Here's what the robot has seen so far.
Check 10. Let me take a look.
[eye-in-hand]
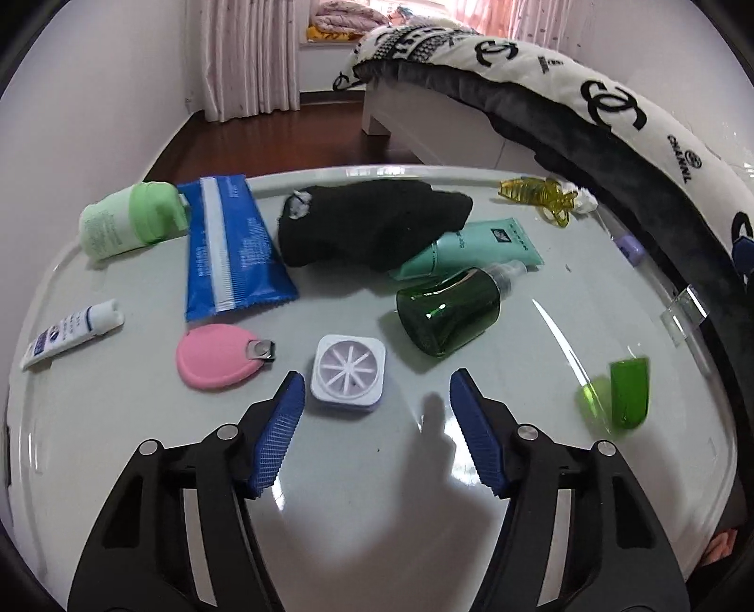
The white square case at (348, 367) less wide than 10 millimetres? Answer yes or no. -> no
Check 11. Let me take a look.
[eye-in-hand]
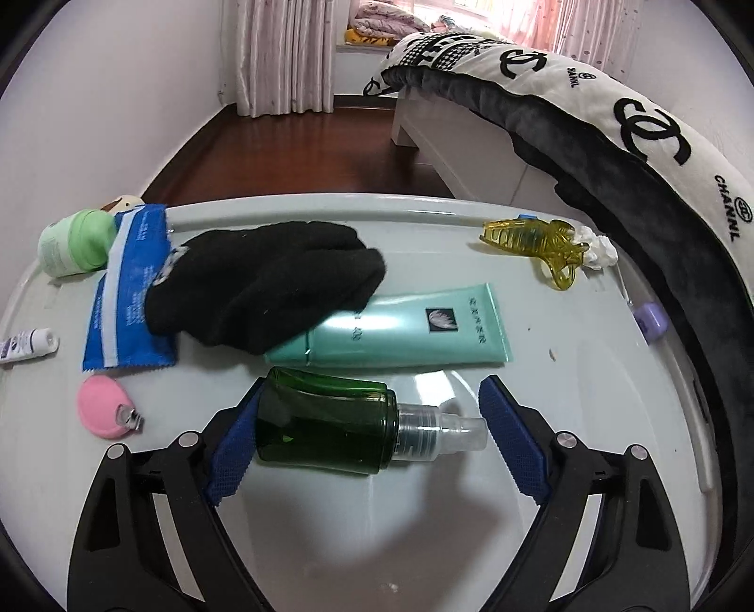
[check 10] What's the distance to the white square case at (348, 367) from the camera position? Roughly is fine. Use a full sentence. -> The white square case at (348, 367) lies at roughly 119 millimetres from the camera.
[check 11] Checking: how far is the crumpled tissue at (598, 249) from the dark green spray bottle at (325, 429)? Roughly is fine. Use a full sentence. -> The crumpled tissue at (598, 249) and the dark green spray bottle at (325, 429) sit about 239 millimetres from each other.
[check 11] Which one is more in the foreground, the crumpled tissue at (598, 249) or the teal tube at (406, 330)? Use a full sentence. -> Out of the crumpled tissue at (598, 249) and the teal tube at (406, 330), closest to the camera is the teal tube.
